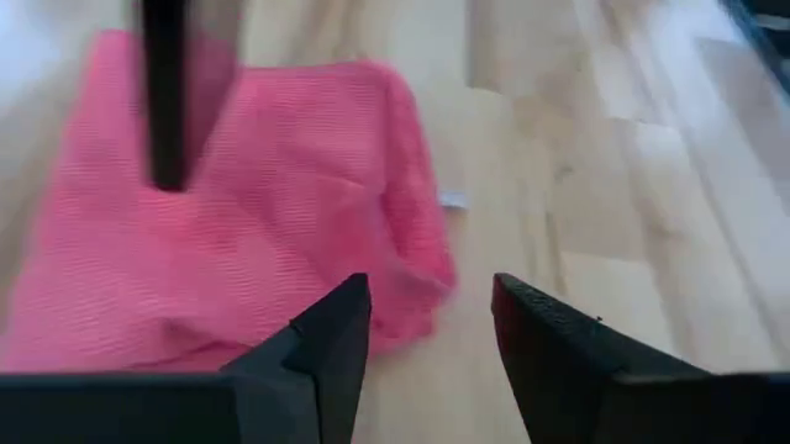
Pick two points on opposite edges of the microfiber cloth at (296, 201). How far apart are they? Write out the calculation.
Real span ≈ 15.5 cm
Edges: (43, 201), (436, 201)
Apparent span = 436 - 43 = 393 px
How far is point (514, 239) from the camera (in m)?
0.190
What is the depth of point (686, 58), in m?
0.301
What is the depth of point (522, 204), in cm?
20.2
